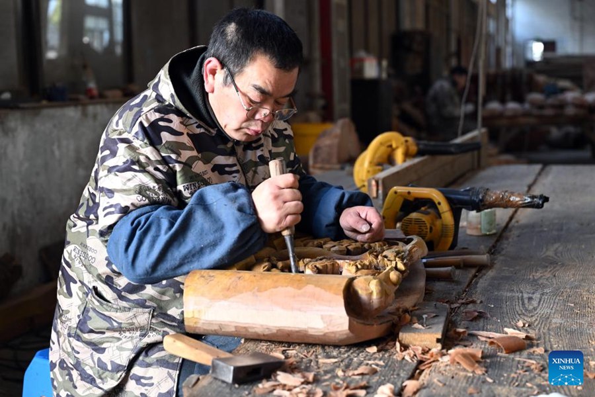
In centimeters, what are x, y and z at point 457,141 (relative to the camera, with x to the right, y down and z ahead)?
(101, -36, 450)

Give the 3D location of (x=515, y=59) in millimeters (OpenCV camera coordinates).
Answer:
(9337, -5937, 30469)

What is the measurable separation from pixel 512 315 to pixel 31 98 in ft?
12.9

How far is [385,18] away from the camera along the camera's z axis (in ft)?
45.7

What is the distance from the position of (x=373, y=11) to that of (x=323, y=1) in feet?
11.1

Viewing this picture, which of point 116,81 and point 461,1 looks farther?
point 461,1

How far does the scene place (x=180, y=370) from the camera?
1750 mm

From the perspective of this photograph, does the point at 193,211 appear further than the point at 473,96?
No

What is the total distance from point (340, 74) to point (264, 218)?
8.70m

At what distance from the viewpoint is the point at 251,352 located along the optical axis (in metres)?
1.56

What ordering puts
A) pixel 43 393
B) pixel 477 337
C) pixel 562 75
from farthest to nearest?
pixel 562 75
pixel 43 393
pixel 477 337

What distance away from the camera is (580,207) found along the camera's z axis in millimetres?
3387

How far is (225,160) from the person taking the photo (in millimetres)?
2037

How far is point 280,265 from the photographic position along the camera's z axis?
183cm

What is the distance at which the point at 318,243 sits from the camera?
2.12 meters

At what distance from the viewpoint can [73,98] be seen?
5.24 meters

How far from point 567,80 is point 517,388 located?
1796cm

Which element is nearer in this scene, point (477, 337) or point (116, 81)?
point (477, 337)

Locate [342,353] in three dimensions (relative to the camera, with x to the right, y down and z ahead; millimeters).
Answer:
(100, 347, 1590)

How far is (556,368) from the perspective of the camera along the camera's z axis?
1460 millimetres

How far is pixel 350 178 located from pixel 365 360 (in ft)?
9.26

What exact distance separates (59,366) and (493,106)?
35.1 feet

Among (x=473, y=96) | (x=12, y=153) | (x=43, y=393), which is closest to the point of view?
(x=43, y=393)
